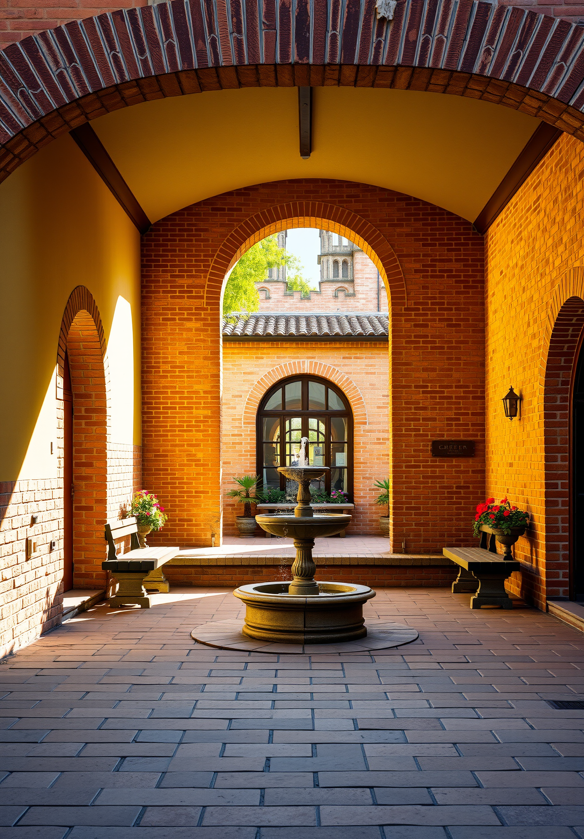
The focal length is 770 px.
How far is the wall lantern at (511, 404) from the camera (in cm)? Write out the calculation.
Endpoints: (512, 386), (506, 416)
Real size ≈ 32.1 cm
Size in pixels = √((512 − 506)² + (416 − 386)²) = 31 px
Distance from the camera = focal length × real size / size in pixels = 770 × 32.1 / 31 = 797.3 cm
